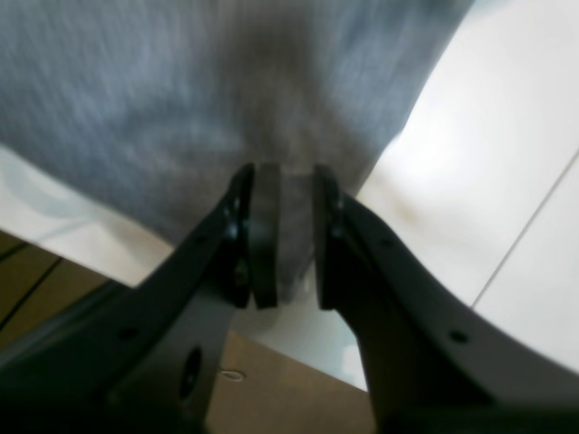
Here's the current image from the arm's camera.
Now determine: point 141,333 or point 75,70, which is farther from the camera?
Answer:
point 75,70
Is point 91,34 farther from the camera than point 541,46? Return a boolean.
Answer:
true
Roughly how far is point 451,235 from the t-shirt at 146,109 in the actual scene? No need to be exact.
Answer:
~15 cm
How far away does the t-shirt at 146,109 sit from the point where this was shot? No need to be exact.
Answer:
~15 cm
How far does point 75,70 sit from point 91,34? No need to be exact.
Answer:
~2 cm
how far away is point 451,235 from the camera in this shot
No need to be exact.
Answer:
~15 cm
